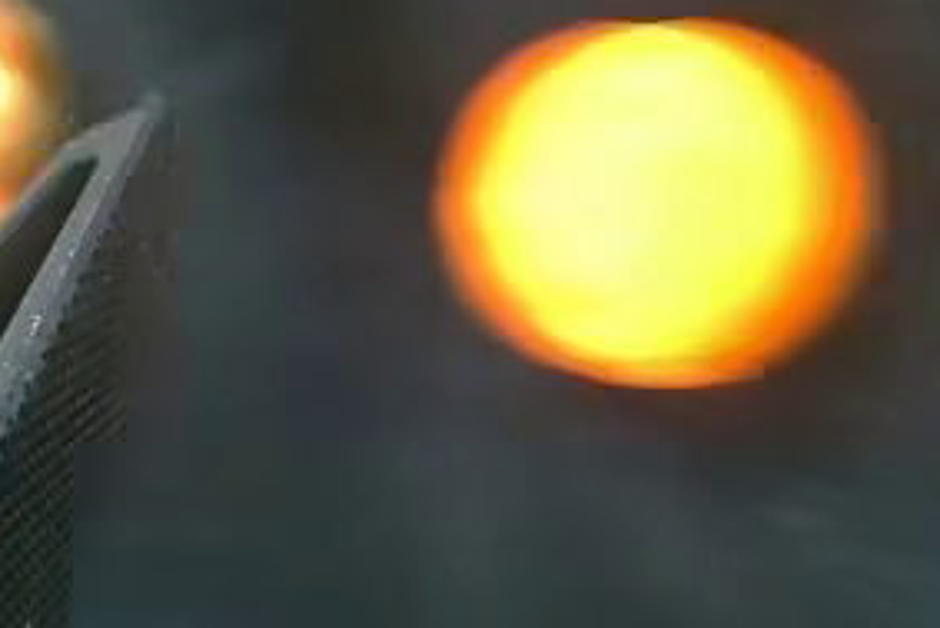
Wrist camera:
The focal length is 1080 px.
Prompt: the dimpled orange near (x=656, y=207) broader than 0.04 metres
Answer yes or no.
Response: Yes.

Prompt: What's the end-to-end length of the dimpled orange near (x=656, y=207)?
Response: Approx. 0.103 metres.

